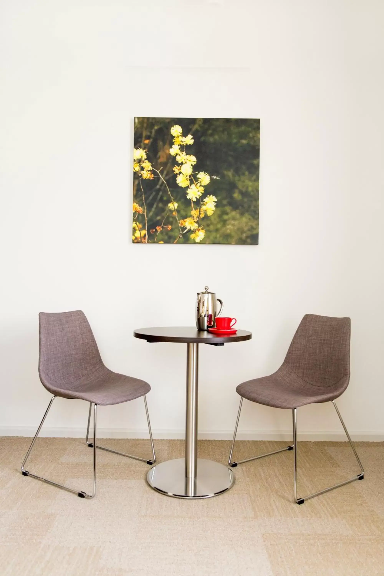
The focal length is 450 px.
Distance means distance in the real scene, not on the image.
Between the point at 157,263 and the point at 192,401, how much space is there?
1063 mm

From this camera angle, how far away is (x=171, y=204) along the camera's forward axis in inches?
120

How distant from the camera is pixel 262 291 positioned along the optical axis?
121 inches

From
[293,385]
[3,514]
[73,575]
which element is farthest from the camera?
[293,385]

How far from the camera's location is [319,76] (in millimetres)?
3066

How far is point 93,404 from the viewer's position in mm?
2967

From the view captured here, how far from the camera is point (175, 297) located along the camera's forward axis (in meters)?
3.07

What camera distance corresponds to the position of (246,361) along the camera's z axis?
10.1 feet

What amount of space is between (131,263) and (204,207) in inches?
24.3

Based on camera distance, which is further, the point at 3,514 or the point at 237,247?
the point at 237,247

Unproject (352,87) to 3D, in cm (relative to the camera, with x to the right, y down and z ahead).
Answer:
(108, -135, 307)

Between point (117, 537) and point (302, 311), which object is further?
point (302, 311)

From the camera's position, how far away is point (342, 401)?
10.1 ft

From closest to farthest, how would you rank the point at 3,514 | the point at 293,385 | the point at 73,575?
the point at 73,575
the point at 3,514
the point at 293,385

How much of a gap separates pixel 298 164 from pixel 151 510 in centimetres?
229

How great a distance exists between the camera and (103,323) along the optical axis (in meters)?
3.09

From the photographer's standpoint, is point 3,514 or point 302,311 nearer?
point 3,514

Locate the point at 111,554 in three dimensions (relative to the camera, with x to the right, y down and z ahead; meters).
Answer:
(-0.30, 1.00, 1.71)

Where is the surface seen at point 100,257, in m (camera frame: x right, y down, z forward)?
(-0.62, -0.20, 3.09)

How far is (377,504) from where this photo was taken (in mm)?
2135

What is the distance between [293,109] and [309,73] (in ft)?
0.86

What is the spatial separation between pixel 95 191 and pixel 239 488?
205 cm

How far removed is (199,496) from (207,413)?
0.91 meters
